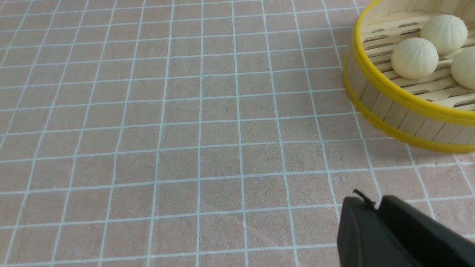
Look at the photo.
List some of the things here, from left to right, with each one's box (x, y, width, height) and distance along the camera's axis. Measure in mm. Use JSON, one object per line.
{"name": "yellow round basket", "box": [343, 0, 132, 153], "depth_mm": 342}
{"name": "white round ball", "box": [391, 38, 48, 42], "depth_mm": 385}
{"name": "white round ball", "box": [420, 14, 48, 41], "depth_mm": 402}

